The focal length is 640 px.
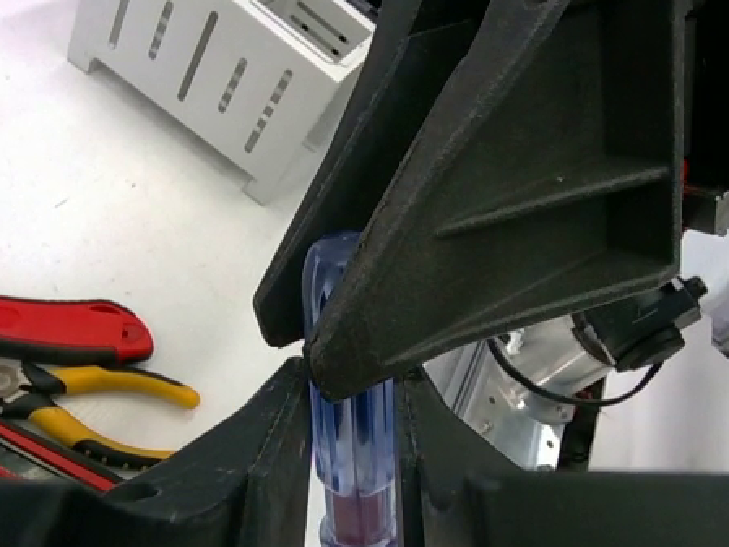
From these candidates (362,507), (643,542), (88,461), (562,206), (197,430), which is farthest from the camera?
(197,430)

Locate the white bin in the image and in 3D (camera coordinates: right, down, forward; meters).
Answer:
[202, 44], at (-0.111, -0.156, 0.443)

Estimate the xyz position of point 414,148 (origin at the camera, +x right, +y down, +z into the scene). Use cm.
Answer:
(0.9, -2.3, 11.6)

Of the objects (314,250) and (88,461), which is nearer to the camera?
(314,250)

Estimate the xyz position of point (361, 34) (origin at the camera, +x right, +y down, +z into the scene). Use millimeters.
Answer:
(-2, -183, 495)

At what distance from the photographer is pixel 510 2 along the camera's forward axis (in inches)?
4.32

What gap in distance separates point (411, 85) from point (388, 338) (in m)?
0.056

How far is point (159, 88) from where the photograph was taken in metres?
0.476

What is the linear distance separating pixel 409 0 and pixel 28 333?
0.285 meters

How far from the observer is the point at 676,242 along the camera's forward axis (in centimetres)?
12.7

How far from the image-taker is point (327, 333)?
0.118 metres

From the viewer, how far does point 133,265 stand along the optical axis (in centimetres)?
41.4

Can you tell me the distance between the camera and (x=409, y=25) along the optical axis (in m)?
0.136

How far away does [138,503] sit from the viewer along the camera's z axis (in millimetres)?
66

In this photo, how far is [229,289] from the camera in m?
0.442

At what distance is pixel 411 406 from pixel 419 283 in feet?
0.073

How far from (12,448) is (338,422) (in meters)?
0.233

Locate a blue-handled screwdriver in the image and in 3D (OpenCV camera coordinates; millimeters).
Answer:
[353,478], at (-3, 48, 146)

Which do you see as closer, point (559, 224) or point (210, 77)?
point (559, 224)
